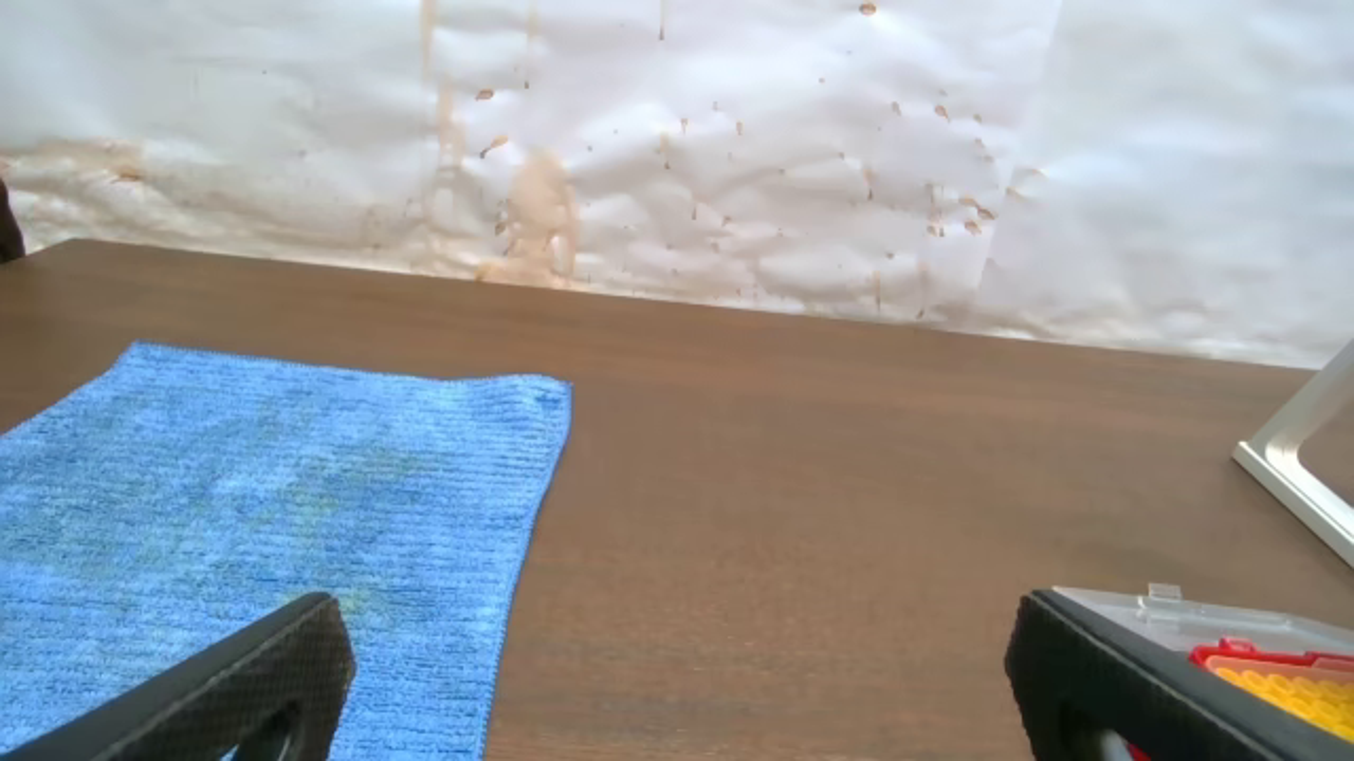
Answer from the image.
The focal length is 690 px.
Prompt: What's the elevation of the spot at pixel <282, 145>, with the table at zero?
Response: Its height is 97 mm.

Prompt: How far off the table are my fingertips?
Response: I'd estimate 168 mm.

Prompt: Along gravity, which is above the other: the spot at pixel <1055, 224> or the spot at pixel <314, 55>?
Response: The spot at pixel <314, 55> is higher.

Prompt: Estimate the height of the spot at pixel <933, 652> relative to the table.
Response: It's 0 mm up.

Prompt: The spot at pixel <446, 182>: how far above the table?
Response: It's 81 mm up.

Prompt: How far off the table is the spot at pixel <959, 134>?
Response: It's 163 mm up.

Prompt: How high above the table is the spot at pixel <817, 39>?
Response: Its height is 219 mm.

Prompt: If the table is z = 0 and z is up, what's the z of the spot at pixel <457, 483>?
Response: It's 0 mm up.

